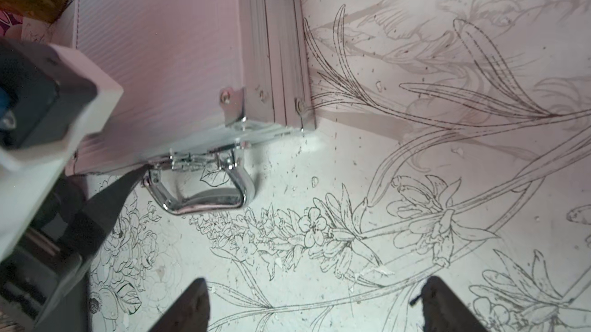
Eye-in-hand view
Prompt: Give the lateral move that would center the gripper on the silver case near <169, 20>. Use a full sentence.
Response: For the fingers to line up with the silver case near <169, 20>, the hand should shift 9.9 cm left.

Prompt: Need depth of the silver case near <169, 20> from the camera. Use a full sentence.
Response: Looking through the camera, the silver case near <169, 20> is about 20.5 cm away.

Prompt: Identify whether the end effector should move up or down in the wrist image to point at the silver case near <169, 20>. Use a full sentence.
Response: In my own camera frame, to point at the silver case near <169, 20> I have to go up.

